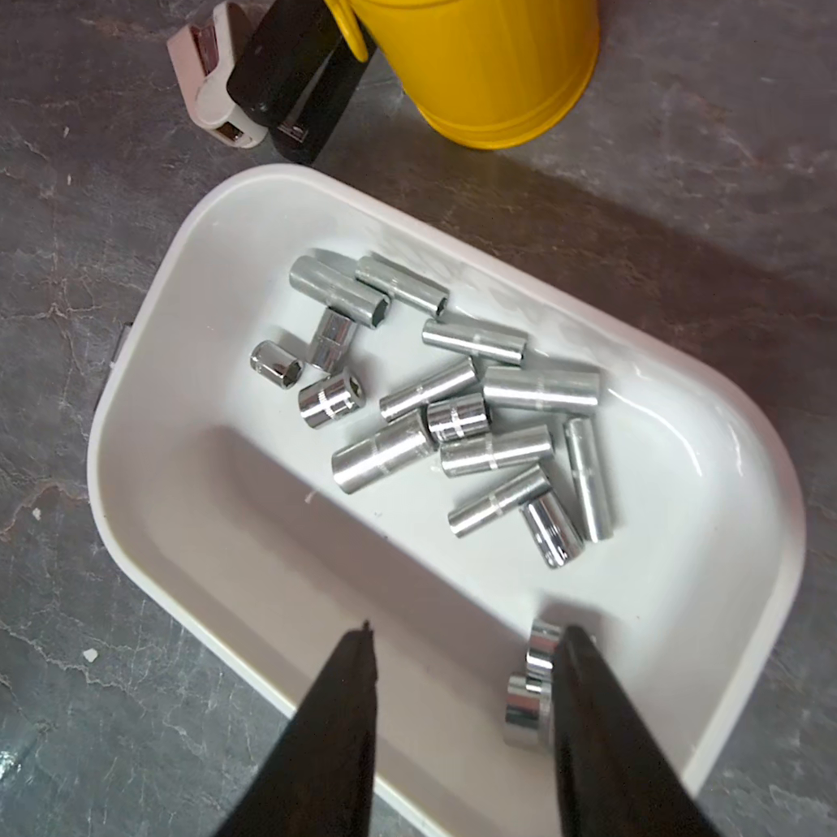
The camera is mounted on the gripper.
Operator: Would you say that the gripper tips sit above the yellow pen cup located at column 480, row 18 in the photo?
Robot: No.
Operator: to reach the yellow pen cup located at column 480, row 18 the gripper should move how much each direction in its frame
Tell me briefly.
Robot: About 0.6 cm right, 10.0 cm up and 14.4 cm forward.
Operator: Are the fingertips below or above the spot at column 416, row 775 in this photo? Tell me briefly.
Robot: In the photo, the fingertips are above the spot at column 416, row 775.
